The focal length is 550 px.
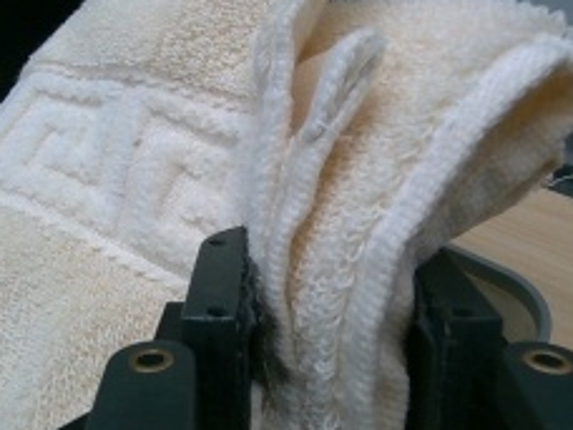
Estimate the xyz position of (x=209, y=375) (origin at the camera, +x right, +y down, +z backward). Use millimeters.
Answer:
(-10, 22, -73)

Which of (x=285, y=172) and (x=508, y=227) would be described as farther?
(x=508, y=227)

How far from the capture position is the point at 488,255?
1.373 ft

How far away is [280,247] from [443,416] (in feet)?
0.11

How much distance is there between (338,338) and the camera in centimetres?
7.6

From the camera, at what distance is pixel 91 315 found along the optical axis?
0.10m

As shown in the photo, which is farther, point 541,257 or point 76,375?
point 541,257

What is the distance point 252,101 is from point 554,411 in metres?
0.07

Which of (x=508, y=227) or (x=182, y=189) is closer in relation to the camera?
(x=182, y=189)

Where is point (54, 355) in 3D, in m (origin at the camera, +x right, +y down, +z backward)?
(-0.045, 0.027, -0.103)

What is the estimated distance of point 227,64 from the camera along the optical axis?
4.14 inches

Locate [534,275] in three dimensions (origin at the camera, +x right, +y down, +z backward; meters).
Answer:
(0.177, 0.044, -0.395)

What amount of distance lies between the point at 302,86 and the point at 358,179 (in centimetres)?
2.2

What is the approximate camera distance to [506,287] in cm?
28.6

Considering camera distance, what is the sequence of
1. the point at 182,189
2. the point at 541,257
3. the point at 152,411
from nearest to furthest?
the point at 152,411 < the point at 182,189 < the point at 541,257

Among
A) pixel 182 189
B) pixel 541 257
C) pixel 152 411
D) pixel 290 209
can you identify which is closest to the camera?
pixel 152 411

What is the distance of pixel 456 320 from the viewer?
7.3 cm

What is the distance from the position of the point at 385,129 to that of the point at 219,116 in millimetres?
34

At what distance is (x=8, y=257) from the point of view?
120mm

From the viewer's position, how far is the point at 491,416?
74 mm

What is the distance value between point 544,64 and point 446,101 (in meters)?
0.01

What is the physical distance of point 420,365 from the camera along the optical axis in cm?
7.8
